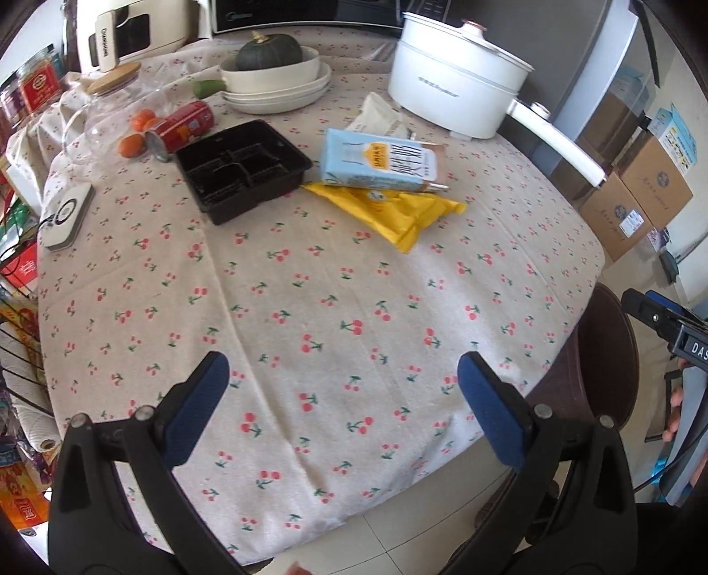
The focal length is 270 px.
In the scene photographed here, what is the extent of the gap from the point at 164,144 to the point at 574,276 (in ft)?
1.752

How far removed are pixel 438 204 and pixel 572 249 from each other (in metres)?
0.253

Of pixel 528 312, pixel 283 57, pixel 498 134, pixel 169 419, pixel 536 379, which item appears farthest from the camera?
pixel 498 134

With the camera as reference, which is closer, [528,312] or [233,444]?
[233,444]

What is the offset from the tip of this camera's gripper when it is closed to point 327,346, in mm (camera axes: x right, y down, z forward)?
(-11, 15, 67)

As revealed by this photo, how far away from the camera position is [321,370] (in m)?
0.187

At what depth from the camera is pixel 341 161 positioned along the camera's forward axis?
221 mm

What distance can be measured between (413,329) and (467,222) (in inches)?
5.56

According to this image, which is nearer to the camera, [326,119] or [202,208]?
[202,208]

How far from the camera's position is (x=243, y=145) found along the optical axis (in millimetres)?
281

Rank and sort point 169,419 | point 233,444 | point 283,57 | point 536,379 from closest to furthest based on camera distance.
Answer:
1. point 169,419
2. point 233,444
3. point 536,379
4. point 283,57

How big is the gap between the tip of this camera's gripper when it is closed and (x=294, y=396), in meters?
0.073

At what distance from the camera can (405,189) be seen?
0.252 meters

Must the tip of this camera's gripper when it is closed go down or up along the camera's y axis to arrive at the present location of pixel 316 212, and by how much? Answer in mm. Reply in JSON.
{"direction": "up", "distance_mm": 99}

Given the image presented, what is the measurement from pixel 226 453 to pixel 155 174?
1.005 ft

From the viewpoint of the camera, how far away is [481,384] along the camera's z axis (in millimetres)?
84

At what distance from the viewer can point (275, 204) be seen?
25.5cm

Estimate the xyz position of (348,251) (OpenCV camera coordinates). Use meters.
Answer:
(0.006, -0.024, 0.241)

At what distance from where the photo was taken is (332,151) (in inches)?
8.66

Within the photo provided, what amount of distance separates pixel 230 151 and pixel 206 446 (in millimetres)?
299

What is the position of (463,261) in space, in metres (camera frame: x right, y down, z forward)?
(0.115, -0.016, 0.240)

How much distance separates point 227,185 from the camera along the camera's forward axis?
25.2 centimetres

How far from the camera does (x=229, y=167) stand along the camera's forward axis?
24.0 cm

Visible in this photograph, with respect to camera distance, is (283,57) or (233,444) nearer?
(233,444)

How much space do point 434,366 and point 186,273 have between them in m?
0.220

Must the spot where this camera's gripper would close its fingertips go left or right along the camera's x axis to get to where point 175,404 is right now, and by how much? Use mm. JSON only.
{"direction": "left", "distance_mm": 52}

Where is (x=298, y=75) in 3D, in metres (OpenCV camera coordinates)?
(-0.059, -0.274, 0.291)
